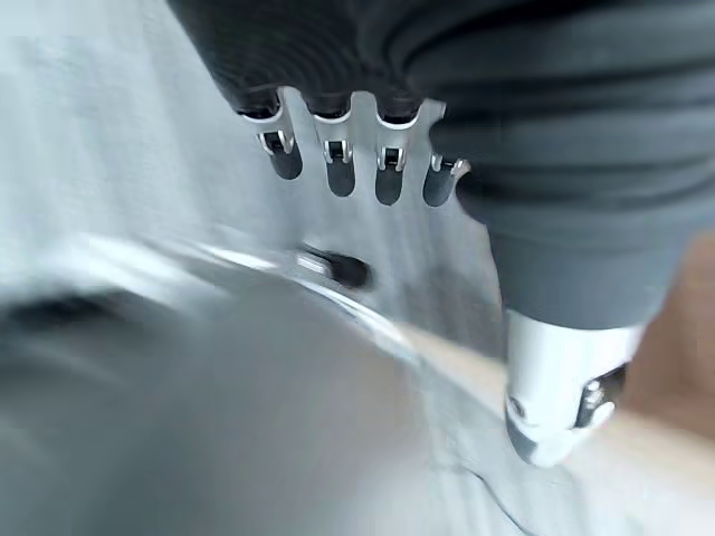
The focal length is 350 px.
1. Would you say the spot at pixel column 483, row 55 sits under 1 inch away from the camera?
no
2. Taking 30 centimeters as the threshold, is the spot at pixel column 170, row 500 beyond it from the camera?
no
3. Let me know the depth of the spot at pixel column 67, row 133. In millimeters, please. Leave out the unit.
539
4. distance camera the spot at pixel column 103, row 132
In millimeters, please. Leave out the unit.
547
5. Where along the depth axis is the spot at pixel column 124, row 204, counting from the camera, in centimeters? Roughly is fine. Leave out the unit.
56
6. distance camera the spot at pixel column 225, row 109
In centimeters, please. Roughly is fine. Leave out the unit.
57
